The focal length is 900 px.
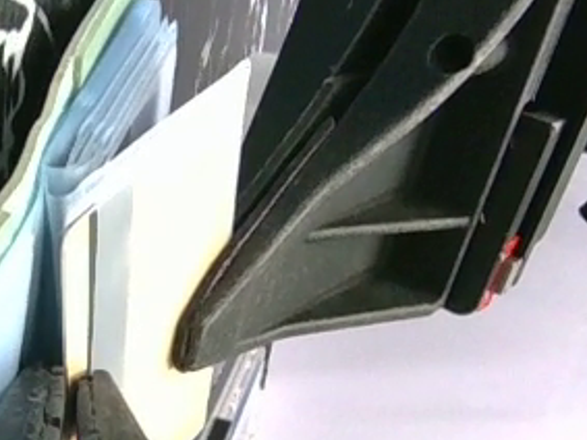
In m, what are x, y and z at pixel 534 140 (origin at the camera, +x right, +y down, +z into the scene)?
(0.051, -0.017, 0.216)

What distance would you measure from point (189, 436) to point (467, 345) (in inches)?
21.33

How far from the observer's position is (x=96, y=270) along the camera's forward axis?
13.5cm

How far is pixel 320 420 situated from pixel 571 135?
57.0cm

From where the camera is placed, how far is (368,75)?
0.205 meters

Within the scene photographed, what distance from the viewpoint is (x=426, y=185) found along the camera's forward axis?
0.216m

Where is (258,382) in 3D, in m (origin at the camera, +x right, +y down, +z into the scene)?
(-0.029, 0.129, 0.715)

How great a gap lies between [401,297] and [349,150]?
5.0 cm

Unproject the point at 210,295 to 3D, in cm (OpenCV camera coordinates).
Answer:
(-1.6, 1.5, 17.6)

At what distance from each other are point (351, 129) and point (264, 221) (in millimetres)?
26

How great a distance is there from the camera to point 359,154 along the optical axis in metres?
0.186

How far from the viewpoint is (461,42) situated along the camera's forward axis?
196 mm

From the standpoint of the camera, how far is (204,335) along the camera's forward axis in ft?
0.573

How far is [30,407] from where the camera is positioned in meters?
0.113

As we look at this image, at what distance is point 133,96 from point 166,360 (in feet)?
0.165

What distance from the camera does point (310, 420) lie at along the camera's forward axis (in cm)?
76.2

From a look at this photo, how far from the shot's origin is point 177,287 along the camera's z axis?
16.4 cm

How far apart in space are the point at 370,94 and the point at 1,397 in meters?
0.104
